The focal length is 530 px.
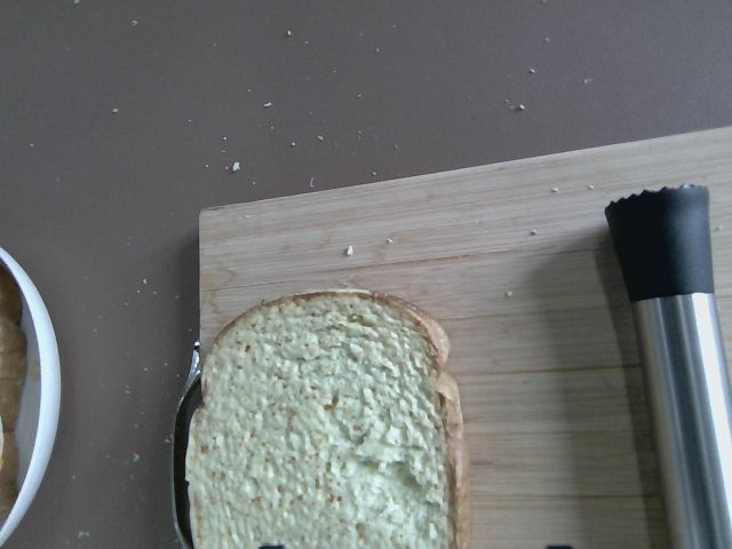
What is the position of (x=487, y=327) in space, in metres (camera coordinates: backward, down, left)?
(-0.217, 0.023, -0.049)

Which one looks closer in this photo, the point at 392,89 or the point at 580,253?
the point at 580,253

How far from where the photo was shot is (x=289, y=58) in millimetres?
277

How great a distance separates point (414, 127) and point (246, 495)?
0.179 meters

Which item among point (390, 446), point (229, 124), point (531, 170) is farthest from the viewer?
point (229, 124)

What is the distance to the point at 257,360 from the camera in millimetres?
220

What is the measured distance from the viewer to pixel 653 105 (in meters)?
0.223

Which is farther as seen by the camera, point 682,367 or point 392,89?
point 392,89

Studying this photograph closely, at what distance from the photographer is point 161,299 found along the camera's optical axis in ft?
0.904

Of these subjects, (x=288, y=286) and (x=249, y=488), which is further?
(x=288, y=286)

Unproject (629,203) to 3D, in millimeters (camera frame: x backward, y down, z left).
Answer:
(-184, -24, -91)

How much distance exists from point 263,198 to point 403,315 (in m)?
0.107

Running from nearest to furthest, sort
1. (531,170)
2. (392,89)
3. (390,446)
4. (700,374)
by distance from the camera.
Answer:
(700,374), (390,446), (531,170), (392,89)

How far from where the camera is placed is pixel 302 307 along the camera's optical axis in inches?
8.61

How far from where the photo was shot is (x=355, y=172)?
25.8cm

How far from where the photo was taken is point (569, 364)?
0.207 meters

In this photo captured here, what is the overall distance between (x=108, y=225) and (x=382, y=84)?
0.168 m

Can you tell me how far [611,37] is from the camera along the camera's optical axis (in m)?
0.233

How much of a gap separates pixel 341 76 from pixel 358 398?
0.161 metres

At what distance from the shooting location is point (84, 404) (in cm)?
27.8

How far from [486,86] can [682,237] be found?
0.113 m

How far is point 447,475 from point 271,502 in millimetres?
71

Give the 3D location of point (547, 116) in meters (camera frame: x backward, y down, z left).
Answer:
(-0.236, -0.070, -0.080)
